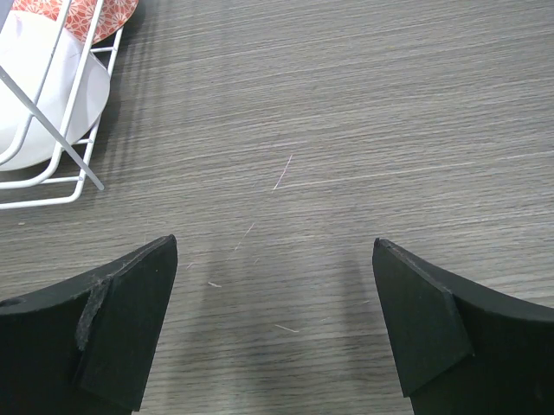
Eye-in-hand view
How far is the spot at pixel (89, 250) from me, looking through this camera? ~19.9 centimeters
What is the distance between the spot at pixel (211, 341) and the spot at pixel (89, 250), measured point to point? ~9.4 centimeters
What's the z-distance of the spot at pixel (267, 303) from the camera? ~17.3 centimeters
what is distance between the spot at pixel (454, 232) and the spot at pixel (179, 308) ~15.0 centimeters
